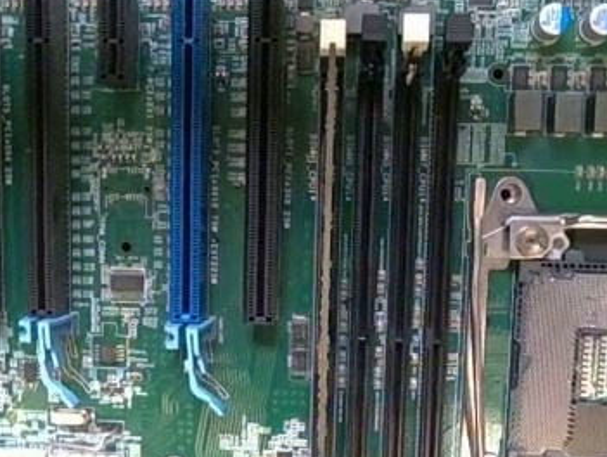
**Question:** The ram near (329, 250) — depth?
**Answer:** 19.0 cm

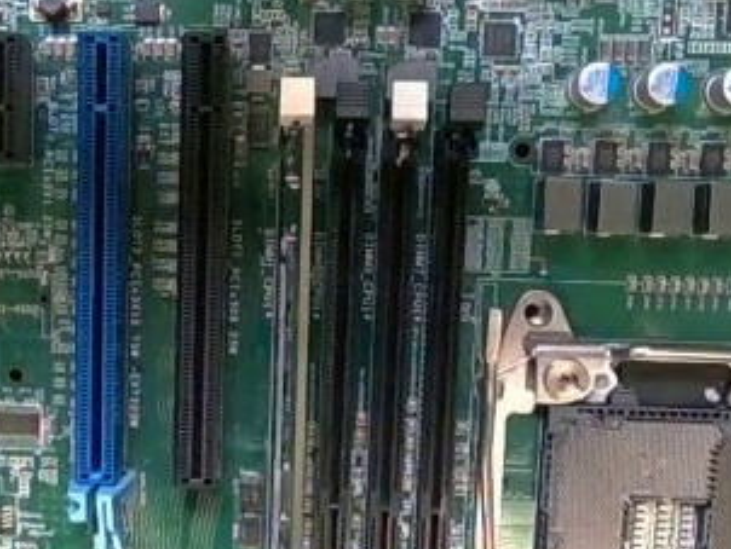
**Question:** The open processor socket near (664, 518) — depth?
**Answer:** 20.4 cm

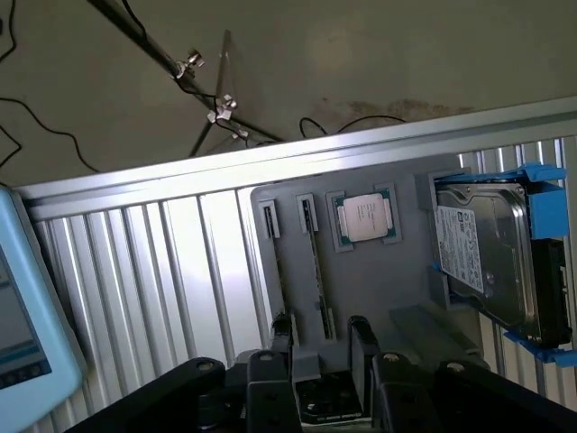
**Question:** The processor chip near (364, 217) — depth?
**Answer:** 33.4 cm

